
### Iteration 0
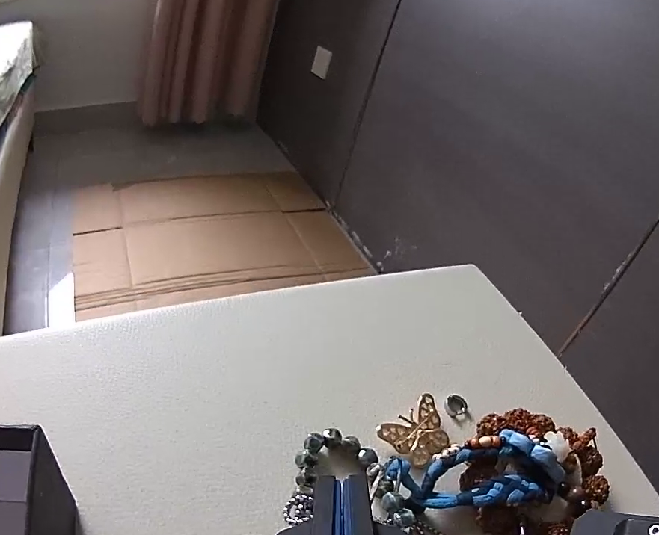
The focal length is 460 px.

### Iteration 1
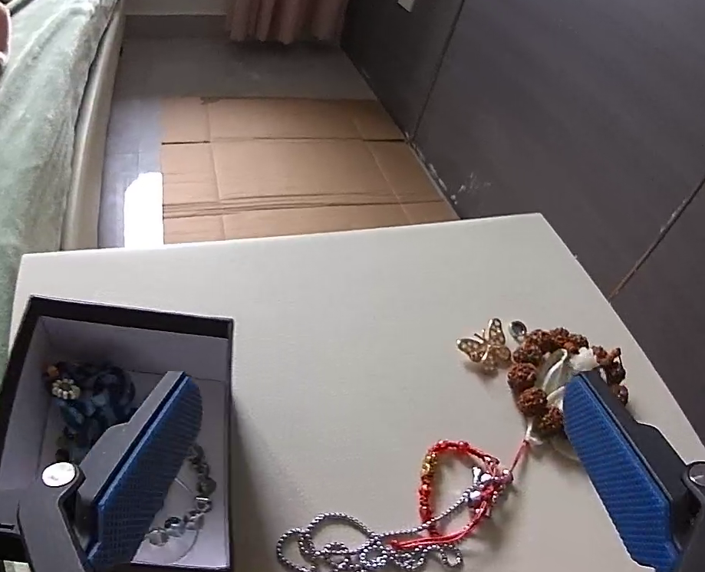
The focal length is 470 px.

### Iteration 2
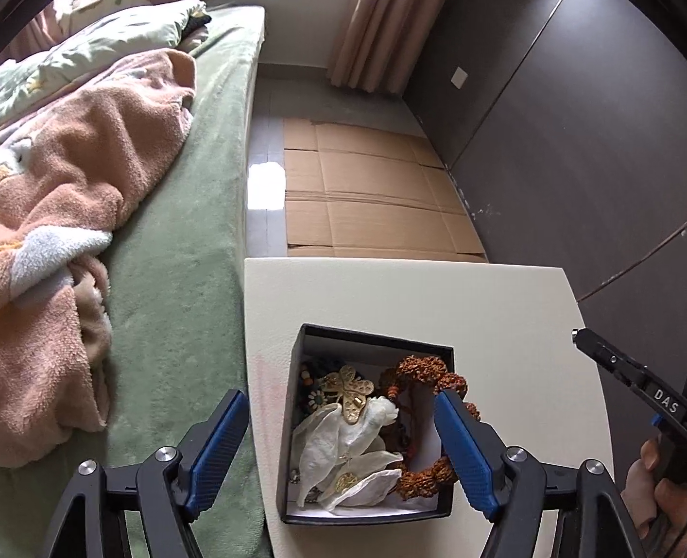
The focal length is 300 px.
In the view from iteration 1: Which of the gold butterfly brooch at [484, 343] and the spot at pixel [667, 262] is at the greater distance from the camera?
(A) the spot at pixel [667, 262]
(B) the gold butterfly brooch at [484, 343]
(A) the spot at pixel [667, 262]
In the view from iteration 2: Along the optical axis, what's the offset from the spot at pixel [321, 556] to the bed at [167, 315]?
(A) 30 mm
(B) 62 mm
(B) 62 mm
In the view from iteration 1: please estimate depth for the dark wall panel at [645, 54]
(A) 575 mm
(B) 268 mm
(A) 575 mm
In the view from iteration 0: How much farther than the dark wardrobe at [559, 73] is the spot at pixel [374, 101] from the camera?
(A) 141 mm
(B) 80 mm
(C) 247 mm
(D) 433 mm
(D) 433 mm
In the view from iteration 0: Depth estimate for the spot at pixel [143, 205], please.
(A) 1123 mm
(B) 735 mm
(A) 1123 mm
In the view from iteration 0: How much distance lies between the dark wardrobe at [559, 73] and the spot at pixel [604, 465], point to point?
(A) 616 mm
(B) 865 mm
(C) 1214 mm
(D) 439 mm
(A) 616 mm
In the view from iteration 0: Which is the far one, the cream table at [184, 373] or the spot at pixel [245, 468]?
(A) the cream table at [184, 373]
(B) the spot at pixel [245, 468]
(A) the cream table at [184, 373]
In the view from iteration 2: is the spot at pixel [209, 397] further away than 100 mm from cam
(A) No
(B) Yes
(B) Yes
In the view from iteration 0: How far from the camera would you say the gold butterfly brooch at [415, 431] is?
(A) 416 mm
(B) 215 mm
(B) 215 mm
